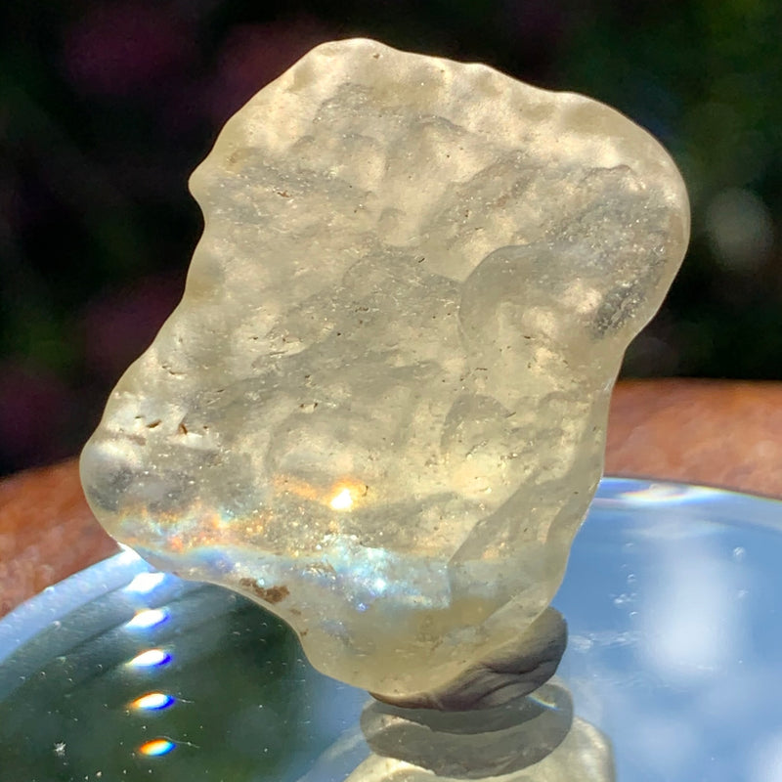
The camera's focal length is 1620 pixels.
Q: In this image, is the translucent yellow stone narrower than 3.1 cm? Return a boolean.
A: true
Q: So how far away from us is the translucent yellow stone in this picture, in centimetres? Tell me briefly.
A: Around 7.0 cm.
